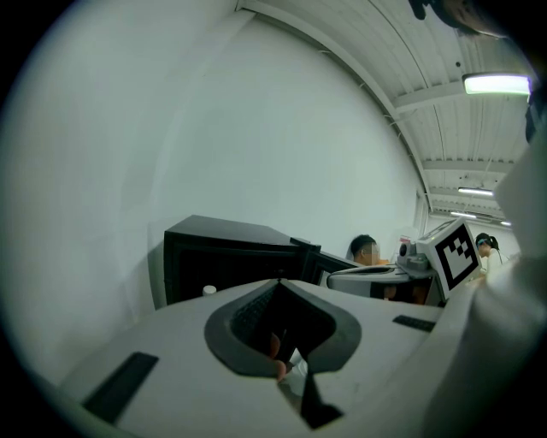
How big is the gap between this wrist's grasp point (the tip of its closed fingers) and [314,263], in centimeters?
24.8

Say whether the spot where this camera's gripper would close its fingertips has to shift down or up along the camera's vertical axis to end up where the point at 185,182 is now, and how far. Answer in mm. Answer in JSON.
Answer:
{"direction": "up", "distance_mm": 205}

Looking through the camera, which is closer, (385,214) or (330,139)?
(330,139)

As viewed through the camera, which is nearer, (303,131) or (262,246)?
(262,246)

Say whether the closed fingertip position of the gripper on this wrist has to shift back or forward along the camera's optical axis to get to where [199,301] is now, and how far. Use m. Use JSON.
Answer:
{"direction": "back", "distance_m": 0.050}

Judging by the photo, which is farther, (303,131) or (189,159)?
(303,131)

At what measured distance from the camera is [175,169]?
45.7cm

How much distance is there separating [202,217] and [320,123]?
91.7cm

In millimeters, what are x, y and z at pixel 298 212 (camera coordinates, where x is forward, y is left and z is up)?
(754, -127, 28)

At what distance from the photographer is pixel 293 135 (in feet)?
2.215

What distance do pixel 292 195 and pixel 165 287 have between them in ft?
2.206

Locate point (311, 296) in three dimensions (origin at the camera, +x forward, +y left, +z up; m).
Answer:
(0.071, -0.021, -0.049)

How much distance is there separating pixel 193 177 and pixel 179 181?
0.208 feet

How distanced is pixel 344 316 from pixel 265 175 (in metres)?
0.651

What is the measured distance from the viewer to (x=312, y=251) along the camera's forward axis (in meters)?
0.339

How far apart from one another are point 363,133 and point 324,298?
1480 mm

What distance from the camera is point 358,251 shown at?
954 mm

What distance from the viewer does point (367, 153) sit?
102.4 cm

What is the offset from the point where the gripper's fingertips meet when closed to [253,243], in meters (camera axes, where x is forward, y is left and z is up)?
(0.195, 0.066, -0.010)

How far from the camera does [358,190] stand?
997mm

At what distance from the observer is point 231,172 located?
567 millimetres

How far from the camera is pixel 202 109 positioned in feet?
1.491

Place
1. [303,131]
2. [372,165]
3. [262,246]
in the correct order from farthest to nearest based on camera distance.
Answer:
[372,165]
[303,131]
[262,246]

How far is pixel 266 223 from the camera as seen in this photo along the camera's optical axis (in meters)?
0.675

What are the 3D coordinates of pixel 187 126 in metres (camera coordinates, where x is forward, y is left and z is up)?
(0.442, 0.405, 0.413)

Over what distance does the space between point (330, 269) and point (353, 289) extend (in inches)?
6.62

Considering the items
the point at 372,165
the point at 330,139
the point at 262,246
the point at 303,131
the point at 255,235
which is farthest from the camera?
the point at 372,165
